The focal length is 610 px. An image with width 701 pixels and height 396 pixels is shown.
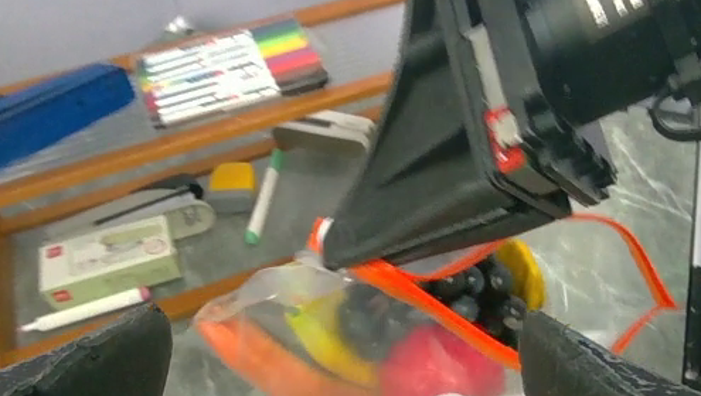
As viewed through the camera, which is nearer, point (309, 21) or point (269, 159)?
point (309, 21)

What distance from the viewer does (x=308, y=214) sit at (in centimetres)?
61.7

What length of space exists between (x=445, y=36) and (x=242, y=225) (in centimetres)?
43.8

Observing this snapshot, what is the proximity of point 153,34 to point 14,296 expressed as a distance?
46.6 centimetres

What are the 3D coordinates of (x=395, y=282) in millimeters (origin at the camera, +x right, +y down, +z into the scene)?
(17, 32, 228)

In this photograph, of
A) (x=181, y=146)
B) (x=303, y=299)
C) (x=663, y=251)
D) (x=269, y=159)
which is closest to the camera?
(x=303, y=299)

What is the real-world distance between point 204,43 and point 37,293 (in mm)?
266

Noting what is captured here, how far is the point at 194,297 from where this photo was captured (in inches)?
20.91

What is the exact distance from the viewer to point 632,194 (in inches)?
23.85

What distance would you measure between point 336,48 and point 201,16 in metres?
0.457

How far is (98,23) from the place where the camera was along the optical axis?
0.785 meters

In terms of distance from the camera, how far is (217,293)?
0.532 metres

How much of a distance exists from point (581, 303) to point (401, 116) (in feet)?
1.226

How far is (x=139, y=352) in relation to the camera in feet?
0.422

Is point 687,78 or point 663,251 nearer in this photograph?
point 687,78

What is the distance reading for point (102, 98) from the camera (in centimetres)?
49.5

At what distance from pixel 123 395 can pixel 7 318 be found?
482 mm

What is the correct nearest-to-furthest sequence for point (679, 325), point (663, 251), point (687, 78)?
point (687, 78) < point (679, 325) < point (663, 251)

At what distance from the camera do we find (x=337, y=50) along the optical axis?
1.785ft

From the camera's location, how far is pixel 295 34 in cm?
53.6

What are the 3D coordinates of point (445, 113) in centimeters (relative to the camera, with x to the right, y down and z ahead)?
(3.2, -2.8, 20.8)

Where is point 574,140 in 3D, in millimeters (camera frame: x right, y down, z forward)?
(66, -17, 180)

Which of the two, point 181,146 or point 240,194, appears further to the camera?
point 240,194
